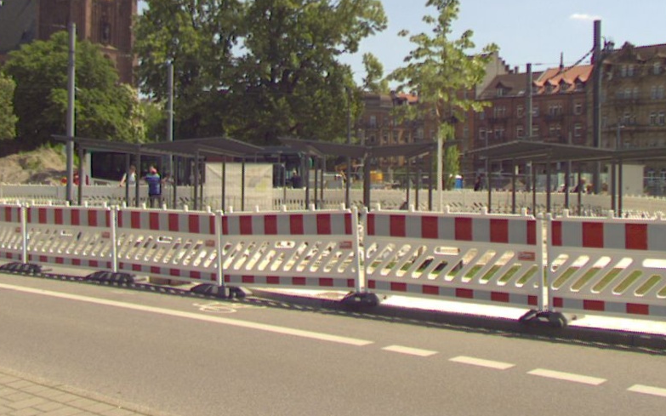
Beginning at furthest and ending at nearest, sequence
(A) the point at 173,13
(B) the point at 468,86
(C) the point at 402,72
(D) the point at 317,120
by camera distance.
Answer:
(A) the point at 173,13, (D) the point at 317,120, (C) the point at 402,72, (B) the point at 468,86

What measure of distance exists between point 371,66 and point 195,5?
16.6 metres

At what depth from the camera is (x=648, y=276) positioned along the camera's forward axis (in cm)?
1724

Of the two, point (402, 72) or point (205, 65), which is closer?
point (402, 72)

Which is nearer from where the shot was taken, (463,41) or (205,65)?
(463,41)

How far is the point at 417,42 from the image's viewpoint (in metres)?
16.2

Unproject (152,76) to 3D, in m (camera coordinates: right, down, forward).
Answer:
(-13.76, -9.72, 63.03)

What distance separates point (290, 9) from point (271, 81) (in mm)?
6778

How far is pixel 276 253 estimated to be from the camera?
1713 centimetres

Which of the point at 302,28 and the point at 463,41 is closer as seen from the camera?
the point at 463,41

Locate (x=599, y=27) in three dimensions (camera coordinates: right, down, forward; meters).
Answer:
(9.25, -6.15, 30.23)

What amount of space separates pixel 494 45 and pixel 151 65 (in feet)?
162

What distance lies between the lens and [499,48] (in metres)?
16.5

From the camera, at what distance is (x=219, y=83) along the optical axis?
66650mm

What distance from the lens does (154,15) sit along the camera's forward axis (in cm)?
7084

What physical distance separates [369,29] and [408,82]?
49515 millimetres

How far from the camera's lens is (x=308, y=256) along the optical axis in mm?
17239

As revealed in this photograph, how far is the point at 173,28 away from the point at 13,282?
56075 millimetres

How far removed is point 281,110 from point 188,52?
359 inches

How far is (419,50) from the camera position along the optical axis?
15.9m

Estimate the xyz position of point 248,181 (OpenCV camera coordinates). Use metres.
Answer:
(-3.09, -0.93, 30.64)

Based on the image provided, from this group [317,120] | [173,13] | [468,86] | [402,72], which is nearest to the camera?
[468,86]

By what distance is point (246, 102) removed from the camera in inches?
2497
